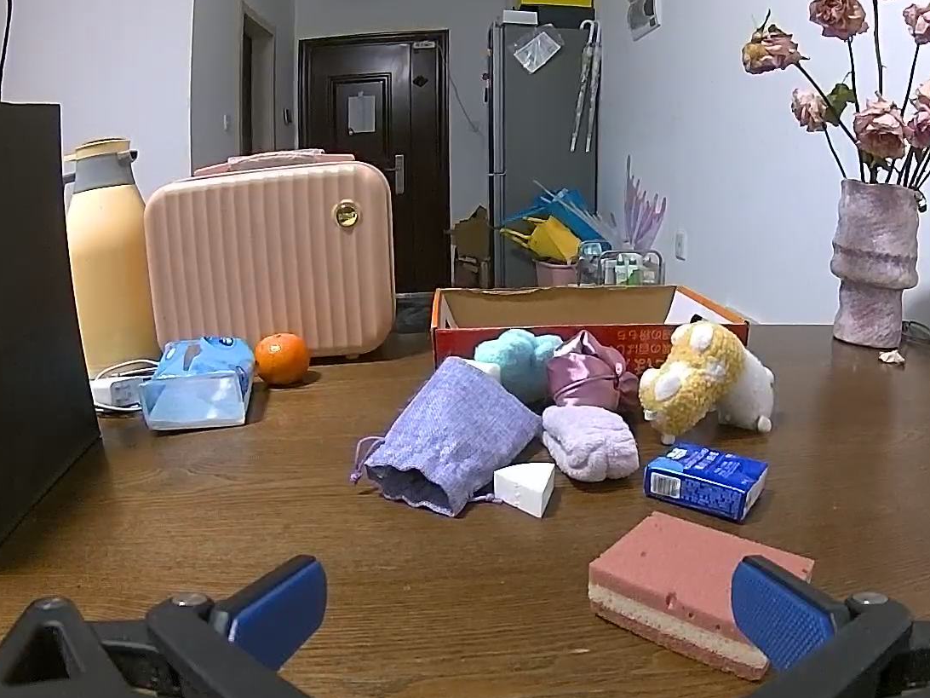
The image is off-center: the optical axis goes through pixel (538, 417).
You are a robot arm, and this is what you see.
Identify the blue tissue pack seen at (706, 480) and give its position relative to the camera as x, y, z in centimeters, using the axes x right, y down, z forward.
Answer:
(11.6, 4.9, 40.7)
